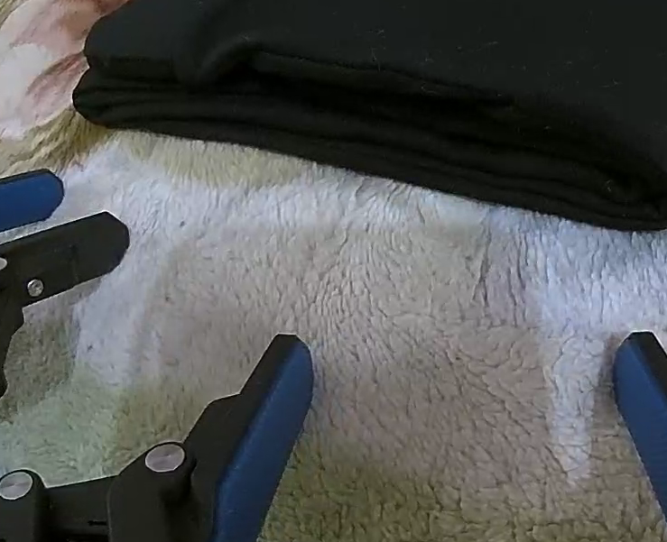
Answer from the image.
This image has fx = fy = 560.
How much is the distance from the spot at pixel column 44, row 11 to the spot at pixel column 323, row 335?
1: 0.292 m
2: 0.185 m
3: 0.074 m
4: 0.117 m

1: 0.292 m

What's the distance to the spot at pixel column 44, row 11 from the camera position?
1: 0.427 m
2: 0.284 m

2: 0.284 m

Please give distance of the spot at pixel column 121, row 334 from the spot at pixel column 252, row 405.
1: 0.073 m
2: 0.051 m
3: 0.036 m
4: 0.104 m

1: 0.073 m

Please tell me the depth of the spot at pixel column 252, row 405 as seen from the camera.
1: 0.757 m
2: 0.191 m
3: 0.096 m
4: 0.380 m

3: 0.096 m

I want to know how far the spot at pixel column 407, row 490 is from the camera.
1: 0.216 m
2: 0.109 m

2: 0.109 m

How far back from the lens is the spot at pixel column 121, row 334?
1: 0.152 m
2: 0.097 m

1: 0.152 m

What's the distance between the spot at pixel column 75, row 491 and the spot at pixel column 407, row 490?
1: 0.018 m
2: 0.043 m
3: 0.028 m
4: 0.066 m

4: 0.066 m

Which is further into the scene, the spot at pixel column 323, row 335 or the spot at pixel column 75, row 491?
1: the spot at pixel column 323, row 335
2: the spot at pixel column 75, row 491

1: the spot at pixel column 323, row 335

